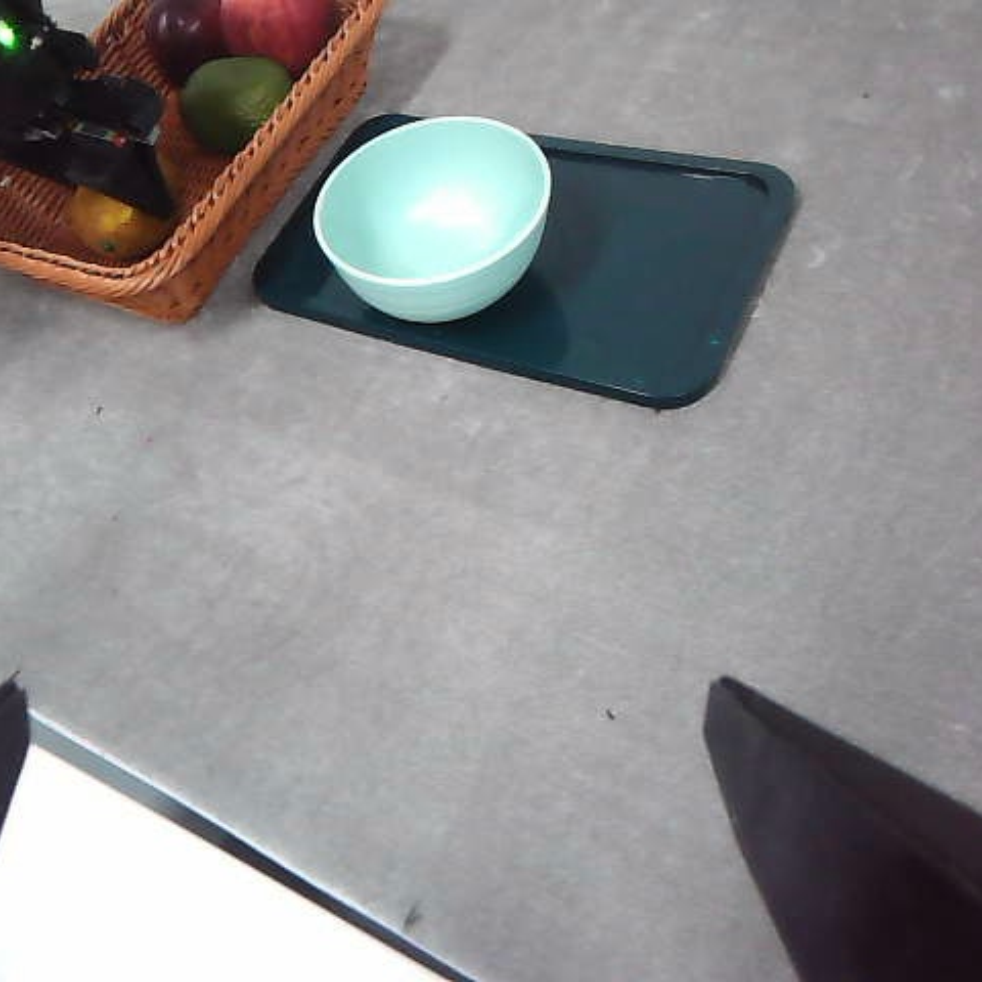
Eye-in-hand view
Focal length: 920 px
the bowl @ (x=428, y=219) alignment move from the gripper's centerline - 3.5 centimetres to the right, 2.6 centimetres up
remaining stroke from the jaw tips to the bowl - 42.8 centimetres
